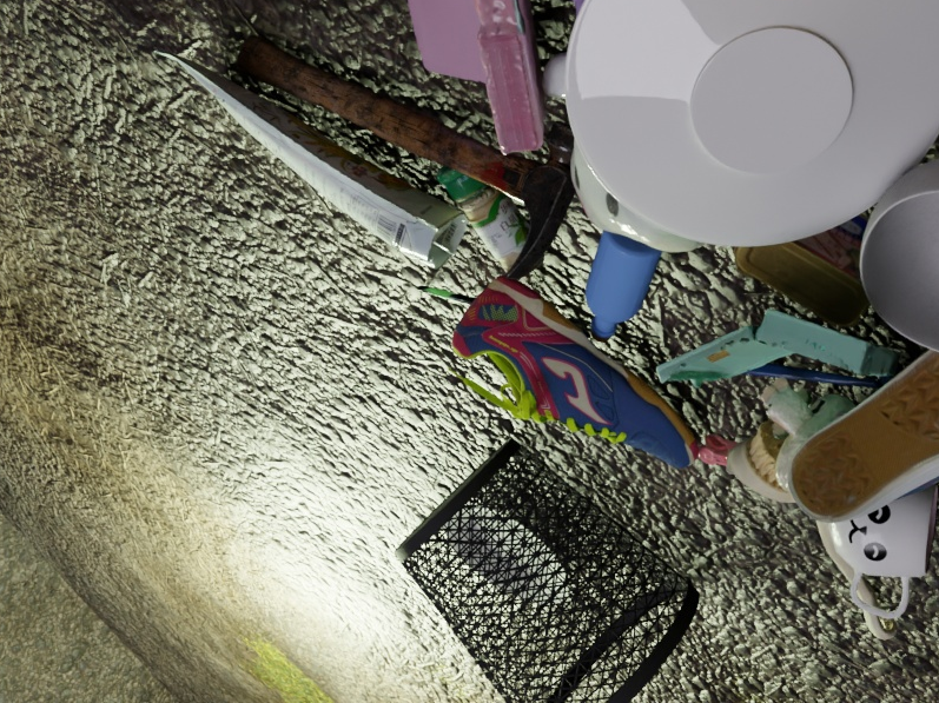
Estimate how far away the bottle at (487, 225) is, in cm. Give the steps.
Edges: (442, 168), (513, 265)
Physical size across the line of sight ~ 9.8 cm
Size in pixels = sqrt((513 - 442)**2 + (265 - 168)**2) = 120 px
Focal length ~ 1080 px
Distance from the camera = focal length * physical size / size in pixels = 1080 * 9.8 / 120 = 88.2 cm
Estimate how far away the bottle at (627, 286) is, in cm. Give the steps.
Edges: (633, 239), (597, 338)
Physical size across the line of sight ~ 8.3 cm
Size in pixels = sqrt((633 - 597)**2 + (338 - 239)**2) = 105 px
Distance from the camera = focal length * physical size / size in pixels = 1080 * 8.3 / 105 = 85.4 cm
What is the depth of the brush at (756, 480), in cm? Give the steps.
Edges: (729, 450), (894, 636)
Physical size across the line of sight ~ 21.3 cm
Size in pixels = sqrt((894 - 729)**2 + (636 - 450)**2) = 249 px
Distance from the camera = focal length * physical size / size in pixels = 1080 * 21.3 / 249 = 92.4 cm
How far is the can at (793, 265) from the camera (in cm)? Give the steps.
Edges: (734, 260), (859, 260)
Physical size across the line of sight ~ 8.4 cm
Size in pixels = 859 - 734 = 125 px
Distance from the camera = focal length * physical size / size in pixels = 1080 * 8.4 / 125 = 72.6 cm
